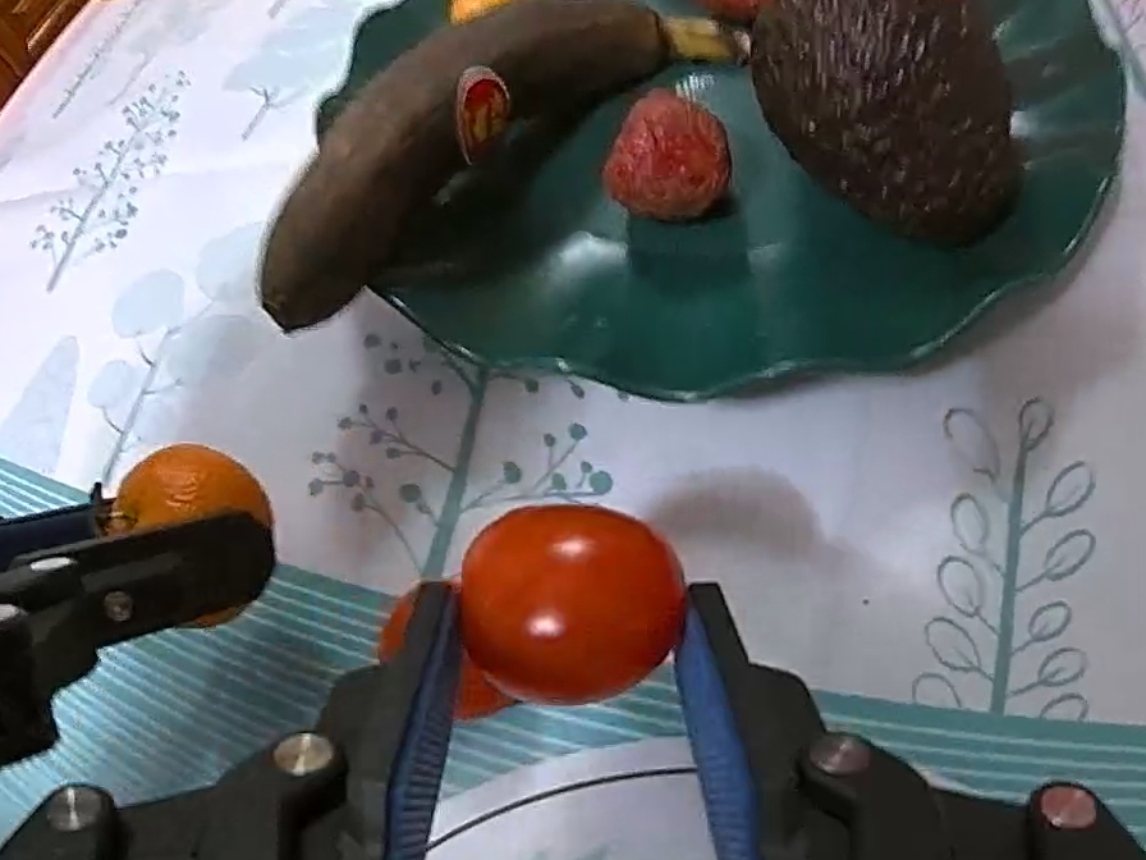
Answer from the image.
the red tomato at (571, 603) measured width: 3.5 cm.
